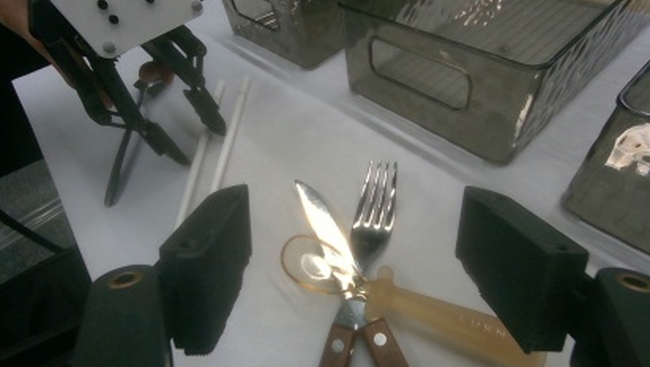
From the camera, how far is the translucent amber handle at (439, 315)? No need to be exact.
=> 16 cm
What's the length of the vector from the fork at (376, 203) to the surface at (532, 174)? No need to be exact.
=> 10 cm
is the surface at (57, 235) nearer to camera compared to the surface at (532, 174)
=> no
What depth would a depth sensor at the camera report for the fork at (376, 203)? No need to be exact.
=> 22 cm
is the wooden-handled knife at (324, 224) behind the surface at (633, 49) depth-wise
=> no
I need to know: is the surface at (275, 333) nearer the camera than the surface at (108, 219) is?
=> yes
